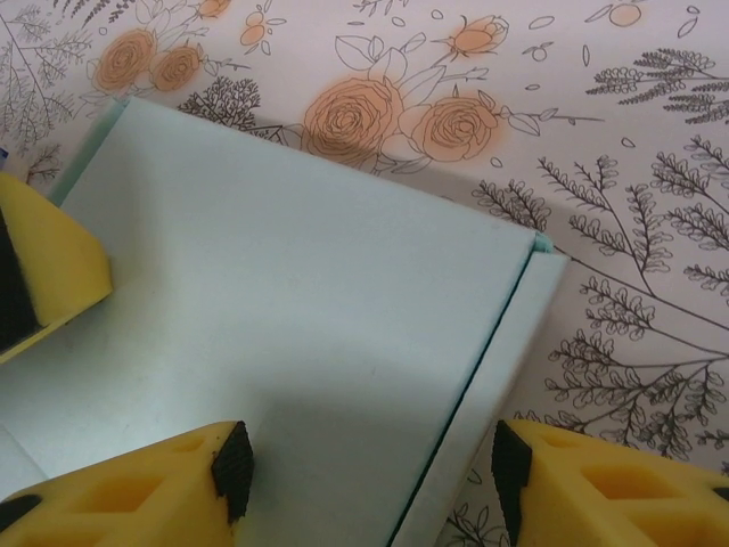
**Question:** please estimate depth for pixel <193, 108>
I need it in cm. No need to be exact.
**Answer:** Approximately 20 centimeters.

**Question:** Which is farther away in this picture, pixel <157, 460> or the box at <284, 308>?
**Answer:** The farther one is the box at <284, 308>.

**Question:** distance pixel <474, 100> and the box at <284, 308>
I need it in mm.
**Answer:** Just about 100 millimeters.

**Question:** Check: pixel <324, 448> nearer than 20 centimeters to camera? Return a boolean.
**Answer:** true

